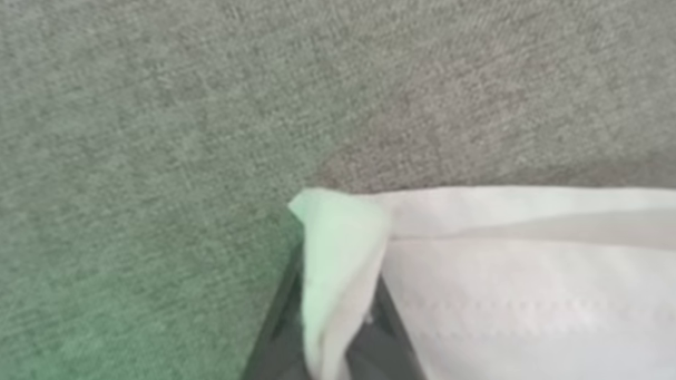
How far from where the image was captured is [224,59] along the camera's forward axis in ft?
0.310

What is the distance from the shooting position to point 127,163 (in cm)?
9.3

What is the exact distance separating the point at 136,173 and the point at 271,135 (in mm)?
24

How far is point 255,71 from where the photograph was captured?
9.5 cm

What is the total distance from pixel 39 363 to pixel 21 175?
3.2cm

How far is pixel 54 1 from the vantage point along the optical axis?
0.304 feet

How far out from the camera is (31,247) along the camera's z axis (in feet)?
0.302

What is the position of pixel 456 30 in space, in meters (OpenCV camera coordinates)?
(0.021, -0.029, 0.096)

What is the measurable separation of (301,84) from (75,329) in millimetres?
56

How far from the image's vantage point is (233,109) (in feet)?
0.311

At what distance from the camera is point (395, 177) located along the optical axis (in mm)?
95

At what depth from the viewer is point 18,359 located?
0.302ft

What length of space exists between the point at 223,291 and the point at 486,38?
64mm

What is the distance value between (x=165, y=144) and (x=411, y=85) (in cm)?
4.4

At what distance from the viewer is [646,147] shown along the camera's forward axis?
96mm

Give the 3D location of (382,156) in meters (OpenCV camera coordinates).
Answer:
(0.008, -0.006, 0.096)

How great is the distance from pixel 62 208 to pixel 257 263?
0.034m

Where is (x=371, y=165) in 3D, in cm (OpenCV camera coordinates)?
(0.6, -0.4, 9.6)
